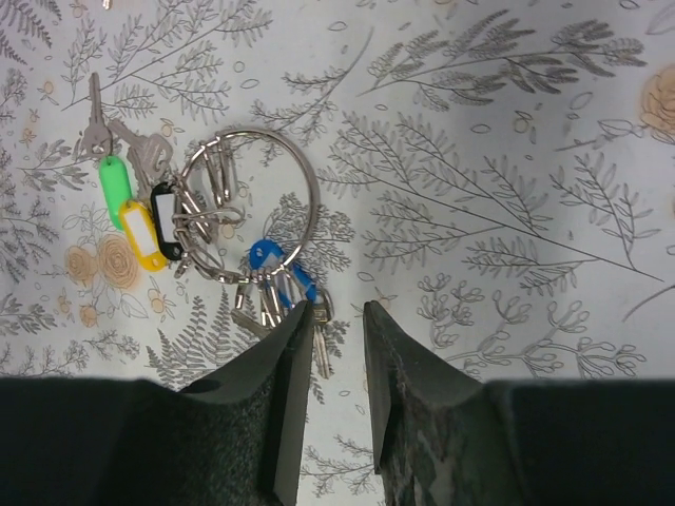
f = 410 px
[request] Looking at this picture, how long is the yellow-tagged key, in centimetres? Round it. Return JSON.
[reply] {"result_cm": 5}
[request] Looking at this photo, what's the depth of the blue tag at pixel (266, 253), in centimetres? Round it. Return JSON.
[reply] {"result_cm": 23}
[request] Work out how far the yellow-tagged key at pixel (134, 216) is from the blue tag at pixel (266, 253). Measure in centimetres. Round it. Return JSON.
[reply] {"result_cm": 10}
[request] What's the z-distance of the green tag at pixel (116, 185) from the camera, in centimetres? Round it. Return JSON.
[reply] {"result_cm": 27}
